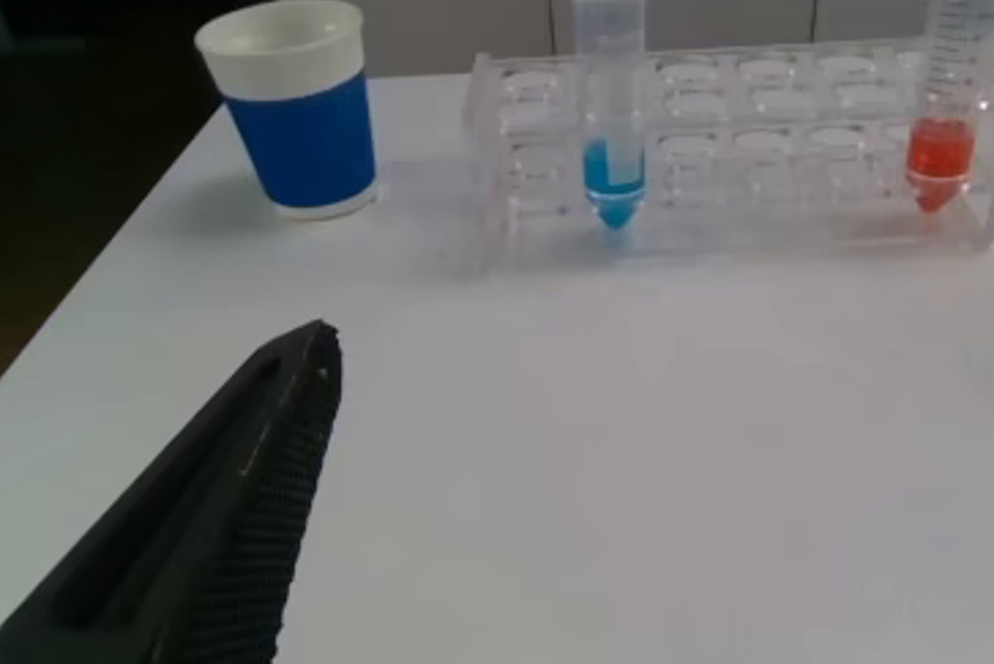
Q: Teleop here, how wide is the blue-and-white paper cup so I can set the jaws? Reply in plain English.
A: roughly 63 mm
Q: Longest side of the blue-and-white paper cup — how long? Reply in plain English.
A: I make the blue-and-white paper cup about 108 mm.
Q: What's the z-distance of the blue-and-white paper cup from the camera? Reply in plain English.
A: I'd estimate 395 mm.
